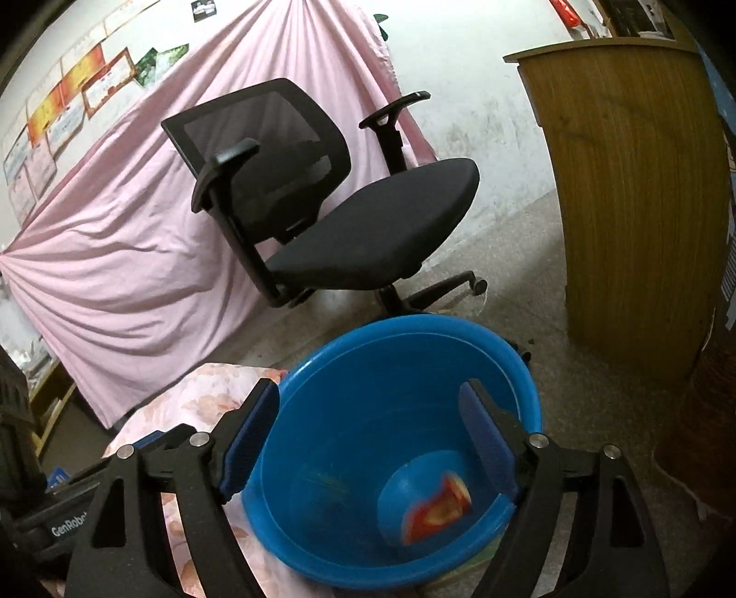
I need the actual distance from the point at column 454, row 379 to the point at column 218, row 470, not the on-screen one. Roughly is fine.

roughly 27 cm

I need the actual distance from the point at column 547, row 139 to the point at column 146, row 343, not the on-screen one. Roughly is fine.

roughly 141 cm

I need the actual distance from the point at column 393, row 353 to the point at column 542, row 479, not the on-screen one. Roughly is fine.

roughly 27 cm

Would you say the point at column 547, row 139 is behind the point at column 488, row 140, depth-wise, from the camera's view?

no

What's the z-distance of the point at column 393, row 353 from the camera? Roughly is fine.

roughly 32 cm

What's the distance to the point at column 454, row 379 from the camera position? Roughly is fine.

roughly 29 cm

